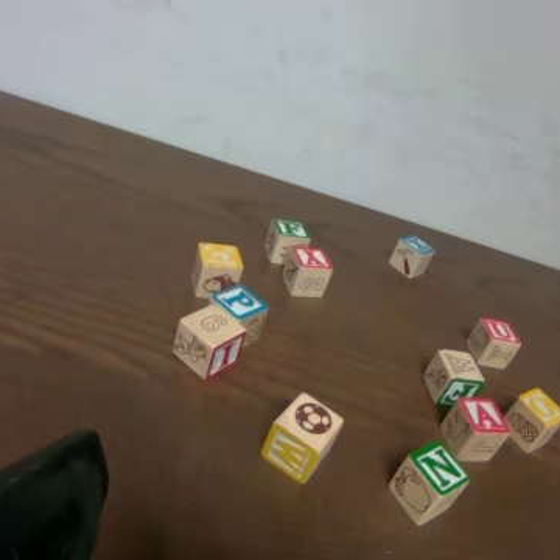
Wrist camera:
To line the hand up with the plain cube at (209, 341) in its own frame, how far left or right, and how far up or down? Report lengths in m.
0.082 metres to the left, 0.092 metres down.
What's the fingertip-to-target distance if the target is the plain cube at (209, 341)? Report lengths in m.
0.220 metres.
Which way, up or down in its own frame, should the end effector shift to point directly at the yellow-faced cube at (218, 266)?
Down.
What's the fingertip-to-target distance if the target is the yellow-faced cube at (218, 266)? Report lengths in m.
0.289 metres.
